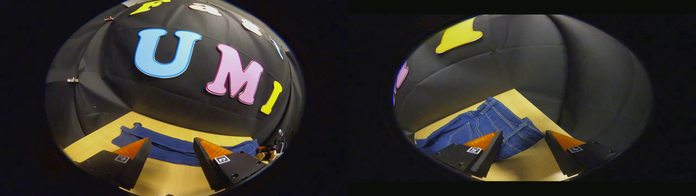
Which has the larger depth value, the surface at (470, 49) or the surface at (521, 65)?

the surface at (521, 65)

dist the surface at (483, 89) to the surface at (470, 49) (centimetres)?

17.7 centimetres

Depth-wise, the surface at (559, 91) or the surface at (491, 83): which comes first?

the surface at (491, 83)

From this vantage point, how far off is the surface at (508, 75) (centimetres)?

31.9 centimetres

What's the camera's distance to the surface at (483, 89) (centimetres)?

30.8 centimetres

